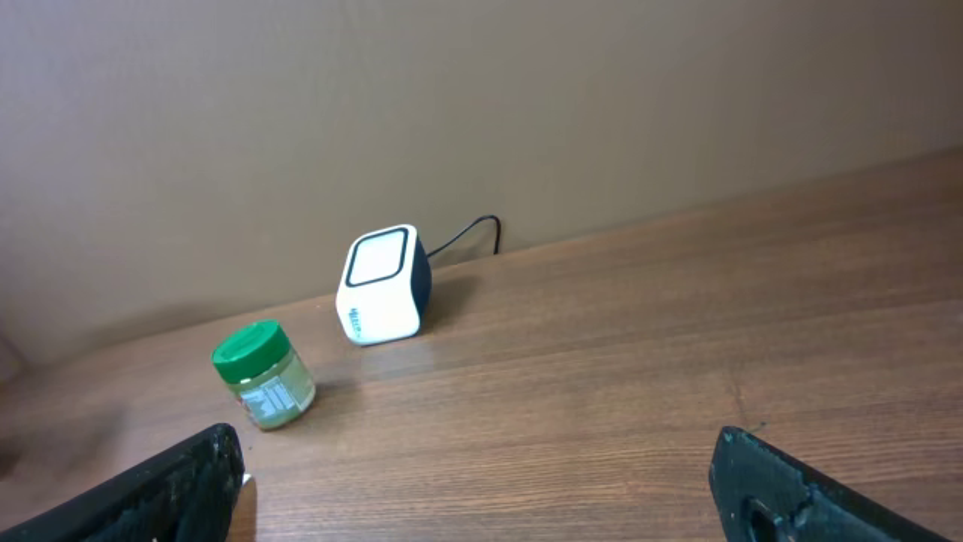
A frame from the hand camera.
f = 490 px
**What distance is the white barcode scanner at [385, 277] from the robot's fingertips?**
44.0 cm

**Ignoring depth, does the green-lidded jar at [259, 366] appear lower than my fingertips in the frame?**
no

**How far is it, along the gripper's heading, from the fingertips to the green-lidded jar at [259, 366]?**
28.1 cm

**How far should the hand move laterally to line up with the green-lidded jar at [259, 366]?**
19.3 cm left

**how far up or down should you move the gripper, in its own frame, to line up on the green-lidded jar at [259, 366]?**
18.4 cm down

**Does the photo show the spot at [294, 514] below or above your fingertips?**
below

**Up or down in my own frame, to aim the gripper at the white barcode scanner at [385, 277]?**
down

